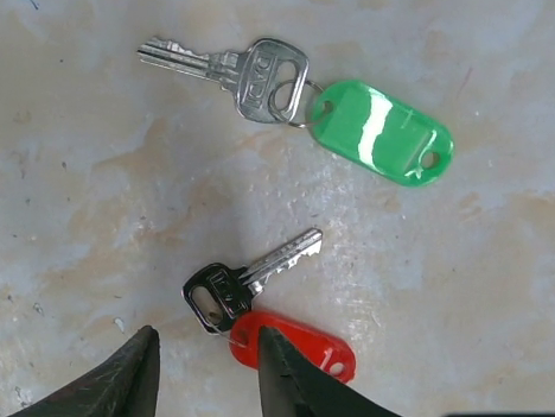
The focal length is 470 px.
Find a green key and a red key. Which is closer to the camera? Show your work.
Green key: pixel (369, 127), depth: about 14.6 cm
Red key: pixel (326, 351), depth: about 16.9 cm
Compare the depths: 14.6 < 16.9
Closer to the camera: green key
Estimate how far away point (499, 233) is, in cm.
16.1
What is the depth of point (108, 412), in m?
0.081
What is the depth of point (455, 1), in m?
0.141
